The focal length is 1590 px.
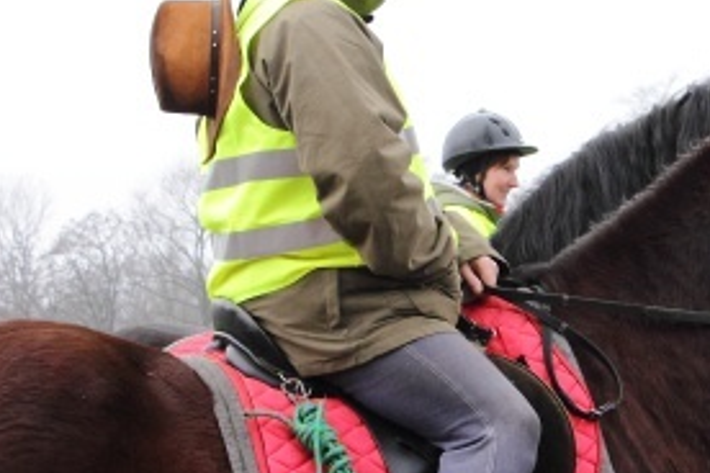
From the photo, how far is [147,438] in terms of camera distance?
3.65 m

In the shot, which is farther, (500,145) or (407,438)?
(500,145)

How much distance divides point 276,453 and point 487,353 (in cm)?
71

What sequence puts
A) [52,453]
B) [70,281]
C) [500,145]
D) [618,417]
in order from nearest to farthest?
[52,453] → [618,417] → [500,145] → [70,281]

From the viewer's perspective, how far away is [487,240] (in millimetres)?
4578

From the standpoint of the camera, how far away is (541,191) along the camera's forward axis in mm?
4754

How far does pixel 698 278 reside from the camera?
4.52 metres

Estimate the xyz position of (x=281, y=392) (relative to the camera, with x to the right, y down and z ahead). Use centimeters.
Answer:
(-18, 38, 386)

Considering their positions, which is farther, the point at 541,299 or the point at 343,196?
the point at 541,299

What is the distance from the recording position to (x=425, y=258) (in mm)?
3799

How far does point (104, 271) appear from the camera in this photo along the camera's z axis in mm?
55165

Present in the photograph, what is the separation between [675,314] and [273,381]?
1246 mm

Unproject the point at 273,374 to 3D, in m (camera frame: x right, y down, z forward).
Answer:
(-0.20, 0.34, 3.91)

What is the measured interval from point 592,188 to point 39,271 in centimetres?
5290

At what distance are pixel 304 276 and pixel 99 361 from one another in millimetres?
540

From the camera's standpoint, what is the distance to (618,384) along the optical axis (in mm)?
4257

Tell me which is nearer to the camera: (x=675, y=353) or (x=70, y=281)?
(x=675, y=353)

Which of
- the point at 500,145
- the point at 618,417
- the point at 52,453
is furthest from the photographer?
the point at 500,145

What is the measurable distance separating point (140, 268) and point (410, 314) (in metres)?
51.5

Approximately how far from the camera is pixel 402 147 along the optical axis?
149 inches

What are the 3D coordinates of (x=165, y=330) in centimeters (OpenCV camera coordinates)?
(-69, 34, 589)

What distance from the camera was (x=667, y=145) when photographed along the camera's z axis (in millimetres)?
4735

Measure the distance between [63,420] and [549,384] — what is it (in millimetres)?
1274
